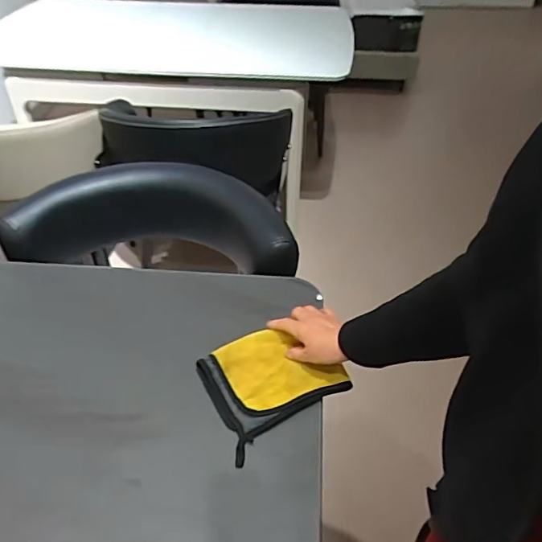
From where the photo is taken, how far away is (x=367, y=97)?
2.408m

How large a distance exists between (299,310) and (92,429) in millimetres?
317

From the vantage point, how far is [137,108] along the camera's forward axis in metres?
1.551

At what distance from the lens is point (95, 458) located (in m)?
0.633

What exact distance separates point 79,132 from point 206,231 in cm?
55.1

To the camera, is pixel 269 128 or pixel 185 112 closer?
pixel 269 128

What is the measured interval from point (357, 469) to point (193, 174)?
2.447 ft

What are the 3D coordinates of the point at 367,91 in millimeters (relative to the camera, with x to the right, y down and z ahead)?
(455, -850, 2418)

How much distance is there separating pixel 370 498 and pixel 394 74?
1944 millimetres

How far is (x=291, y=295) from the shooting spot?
32.65 inches

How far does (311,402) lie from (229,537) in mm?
192

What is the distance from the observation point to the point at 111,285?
83.4 centimetres

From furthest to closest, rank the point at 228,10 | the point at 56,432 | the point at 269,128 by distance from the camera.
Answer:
the point at 228,10 → the point at 269,128 → the point at 56,432

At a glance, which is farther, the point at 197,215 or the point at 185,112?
the point at 185,112

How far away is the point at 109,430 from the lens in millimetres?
660

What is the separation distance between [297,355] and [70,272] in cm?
41.3

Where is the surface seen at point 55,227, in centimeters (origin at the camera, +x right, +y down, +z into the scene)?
(-40.0, -8.0, 95.0)

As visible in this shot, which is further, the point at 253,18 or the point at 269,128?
the point at 253,18

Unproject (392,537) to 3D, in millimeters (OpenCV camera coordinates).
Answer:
(284, 621, 1190)

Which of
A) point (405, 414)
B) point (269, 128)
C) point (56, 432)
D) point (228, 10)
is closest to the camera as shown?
point (56, 432)

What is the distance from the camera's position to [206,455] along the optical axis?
64.2 cm

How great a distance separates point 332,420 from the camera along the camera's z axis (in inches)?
44.84

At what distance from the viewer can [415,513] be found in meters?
1.195
